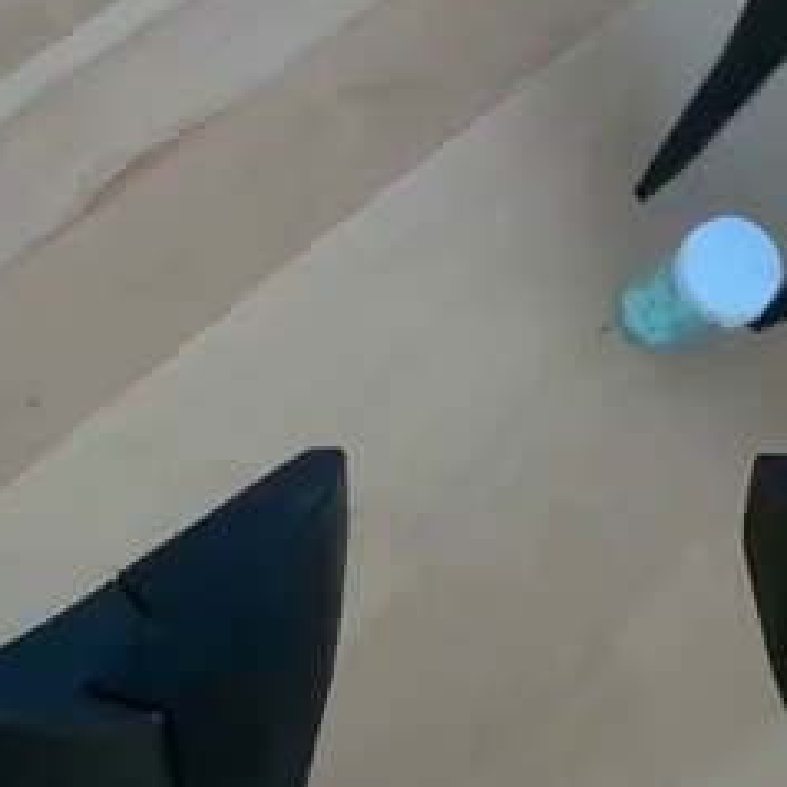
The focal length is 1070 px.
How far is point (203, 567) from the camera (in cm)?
7.7
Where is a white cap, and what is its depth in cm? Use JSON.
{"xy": [725, 269], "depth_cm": 27.1}
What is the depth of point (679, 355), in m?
0.330
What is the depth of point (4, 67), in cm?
31.3
